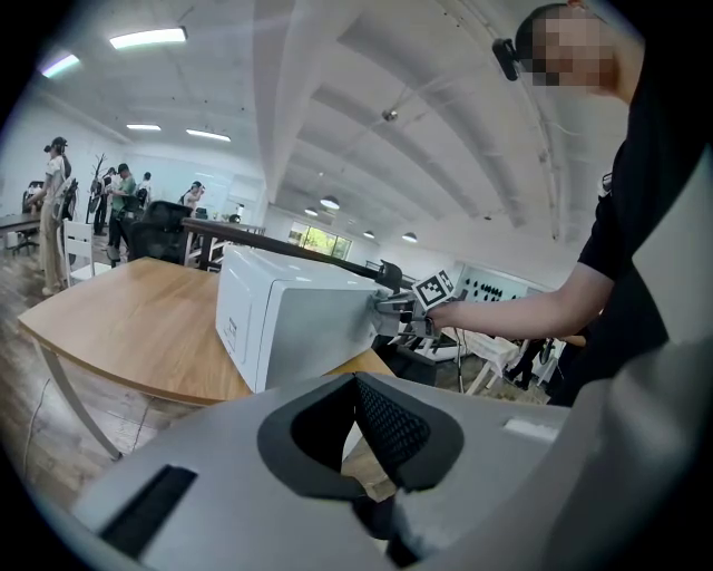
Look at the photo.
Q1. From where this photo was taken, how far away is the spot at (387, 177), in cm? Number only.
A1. 400

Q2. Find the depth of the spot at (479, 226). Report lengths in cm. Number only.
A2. 451

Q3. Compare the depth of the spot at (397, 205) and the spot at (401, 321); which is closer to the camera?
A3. spot at (401, 321)

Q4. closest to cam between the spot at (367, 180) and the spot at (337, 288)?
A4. spot at (337, 288)

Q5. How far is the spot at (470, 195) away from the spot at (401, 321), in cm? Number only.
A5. 495

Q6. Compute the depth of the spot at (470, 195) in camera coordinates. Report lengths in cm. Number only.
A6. 360

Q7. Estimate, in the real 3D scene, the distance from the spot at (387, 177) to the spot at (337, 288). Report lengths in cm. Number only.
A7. 478

